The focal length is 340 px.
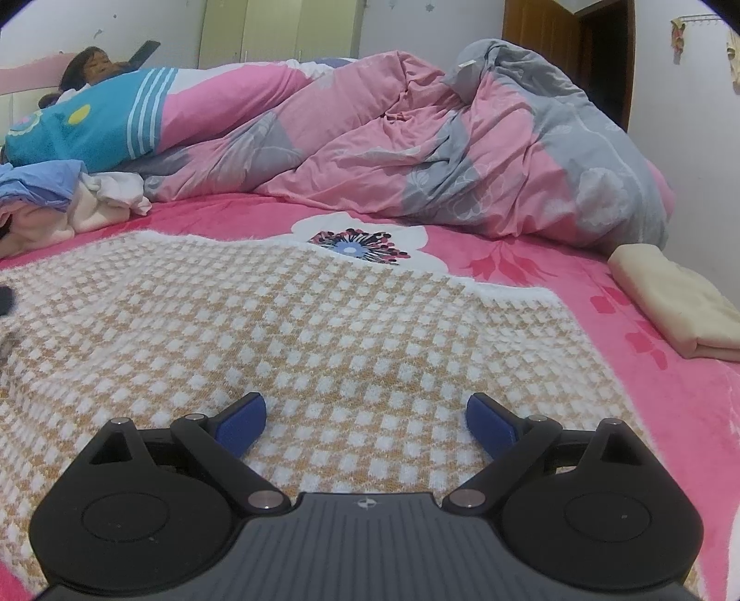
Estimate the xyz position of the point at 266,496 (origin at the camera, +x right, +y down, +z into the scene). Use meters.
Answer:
(-0.020, 0.035, 0.060)

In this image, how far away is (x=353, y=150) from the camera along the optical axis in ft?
1.866

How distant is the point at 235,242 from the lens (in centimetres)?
25.1

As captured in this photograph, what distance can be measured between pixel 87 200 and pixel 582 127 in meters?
0.946

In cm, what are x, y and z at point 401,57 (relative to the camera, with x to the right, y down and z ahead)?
(8.0, -59.5, 61.8)

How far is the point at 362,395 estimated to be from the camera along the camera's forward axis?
0.148 metres

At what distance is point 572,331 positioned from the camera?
0.699ft

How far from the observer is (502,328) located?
21.5 centimetres

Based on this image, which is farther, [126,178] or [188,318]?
[126,178]

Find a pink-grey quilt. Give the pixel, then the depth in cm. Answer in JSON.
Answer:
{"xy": [463, 153], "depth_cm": 49.9}

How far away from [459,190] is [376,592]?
51.7 cm

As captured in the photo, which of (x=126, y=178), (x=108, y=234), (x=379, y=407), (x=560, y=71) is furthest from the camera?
(x=560, y=71)

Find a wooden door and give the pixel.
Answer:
(569,51)

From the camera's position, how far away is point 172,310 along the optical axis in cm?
17.6

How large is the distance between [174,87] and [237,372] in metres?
0.731

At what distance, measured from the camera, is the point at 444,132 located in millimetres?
559

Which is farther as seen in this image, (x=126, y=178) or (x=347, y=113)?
(x=347, y=113)

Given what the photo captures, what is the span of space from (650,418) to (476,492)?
236mm

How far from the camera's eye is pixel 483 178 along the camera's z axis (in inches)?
18.60
